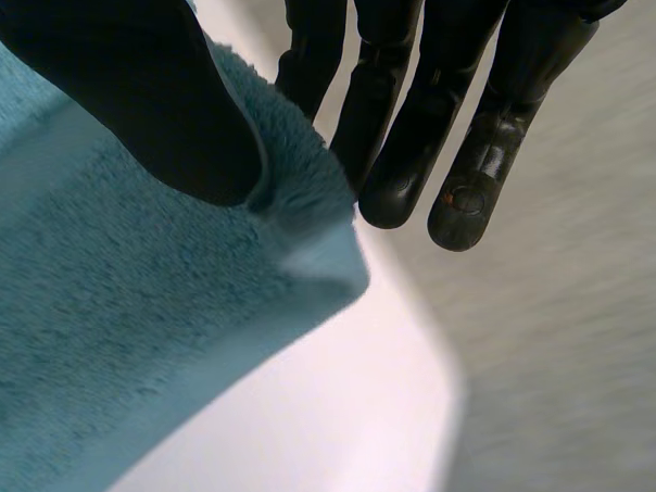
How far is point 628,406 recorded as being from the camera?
0.56 meters

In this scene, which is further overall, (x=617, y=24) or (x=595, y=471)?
(x=595, y=471)

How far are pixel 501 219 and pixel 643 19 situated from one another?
0.25 m

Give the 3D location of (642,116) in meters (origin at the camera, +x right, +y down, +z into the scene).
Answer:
(0.338, -0.139, 0.456)

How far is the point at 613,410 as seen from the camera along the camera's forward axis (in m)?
0.57

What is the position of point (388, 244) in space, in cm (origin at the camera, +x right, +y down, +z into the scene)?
(8.8, -0.2, 62.7)

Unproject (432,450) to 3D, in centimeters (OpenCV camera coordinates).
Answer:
(12.1, 23.6, 49.8)

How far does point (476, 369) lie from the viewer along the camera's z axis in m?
0.63

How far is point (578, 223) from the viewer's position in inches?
20.22

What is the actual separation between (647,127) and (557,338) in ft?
0.91

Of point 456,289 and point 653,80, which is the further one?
point 456,289

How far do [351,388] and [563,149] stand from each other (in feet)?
1.19

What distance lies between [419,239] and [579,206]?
19.9 centimetres

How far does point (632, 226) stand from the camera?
491mm

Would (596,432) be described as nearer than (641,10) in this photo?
No

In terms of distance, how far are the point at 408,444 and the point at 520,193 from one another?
325 mm

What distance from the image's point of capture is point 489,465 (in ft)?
2.20

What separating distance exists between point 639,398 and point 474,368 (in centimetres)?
20.1

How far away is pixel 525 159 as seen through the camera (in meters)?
0.52

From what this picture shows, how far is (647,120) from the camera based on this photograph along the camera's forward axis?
17.92 inches

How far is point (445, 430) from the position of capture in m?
0.54
